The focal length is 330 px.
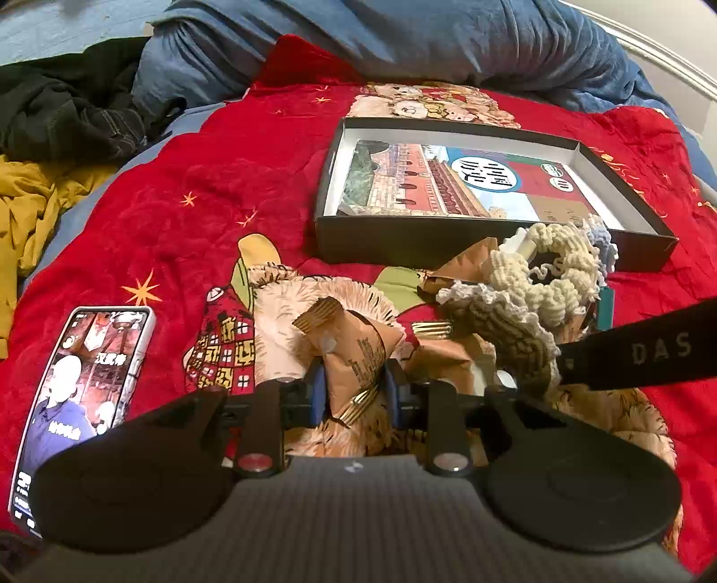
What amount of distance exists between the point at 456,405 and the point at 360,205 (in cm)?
22.2

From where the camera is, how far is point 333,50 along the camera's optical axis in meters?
0.543

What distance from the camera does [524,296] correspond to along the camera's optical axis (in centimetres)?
13.1

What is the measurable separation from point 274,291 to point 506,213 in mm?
210

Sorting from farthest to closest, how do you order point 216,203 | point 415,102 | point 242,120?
1. point 415,102
2. point 242,120
3. point 216,203

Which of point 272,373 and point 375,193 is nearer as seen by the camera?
point 272,373

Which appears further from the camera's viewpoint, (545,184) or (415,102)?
(415,102)

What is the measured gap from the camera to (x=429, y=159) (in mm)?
347

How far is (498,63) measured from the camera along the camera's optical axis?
571 millimetres

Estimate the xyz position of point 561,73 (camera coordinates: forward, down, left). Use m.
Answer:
(0.569, -0.512, -0.500)

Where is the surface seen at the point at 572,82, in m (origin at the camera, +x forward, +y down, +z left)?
(0.589, -0.509, -0.547)

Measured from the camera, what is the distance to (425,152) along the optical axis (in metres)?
0.359

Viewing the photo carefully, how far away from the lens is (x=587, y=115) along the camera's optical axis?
56.2 centimetres

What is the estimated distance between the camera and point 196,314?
0.633 ft

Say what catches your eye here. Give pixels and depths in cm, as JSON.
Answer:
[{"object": "brown snack packet", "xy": [353, 354], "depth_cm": 14.2}]

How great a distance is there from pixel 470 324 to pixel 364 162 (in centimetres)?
25.1

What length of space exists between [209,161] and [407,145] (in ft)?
0.764

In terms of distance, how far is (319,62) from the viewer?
0.550 metres
